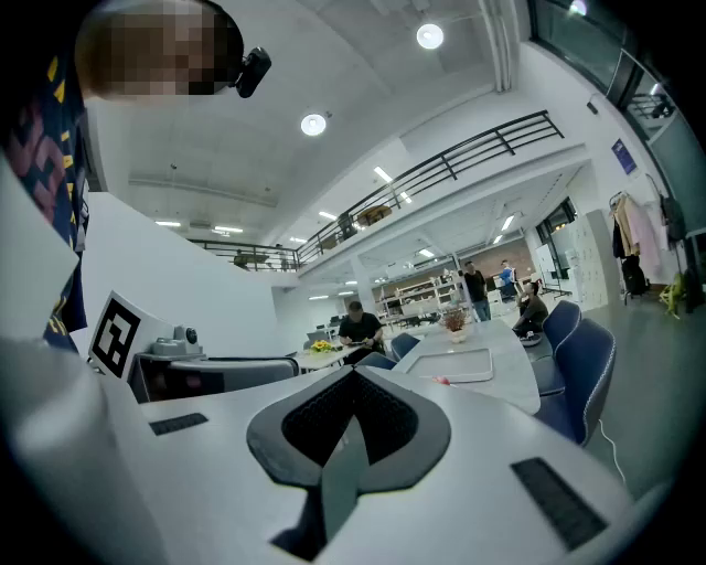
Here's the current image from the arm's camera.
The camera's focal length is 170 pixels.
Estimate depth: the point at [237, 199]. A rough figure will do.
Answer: ~475 cm
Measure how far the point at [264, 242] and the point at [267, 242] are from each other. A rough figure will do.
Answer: ~26 cm
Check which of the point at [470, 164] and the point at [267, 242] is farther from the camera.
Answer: the point at [267, 242]
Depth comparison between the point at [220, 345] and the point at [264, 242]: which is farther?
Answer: the point at [264, 242]
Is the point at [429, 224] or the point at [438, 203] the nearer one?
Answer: the point at [438, 203]
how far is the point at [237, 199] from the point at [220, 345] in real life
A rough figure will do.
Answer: ~532 cm
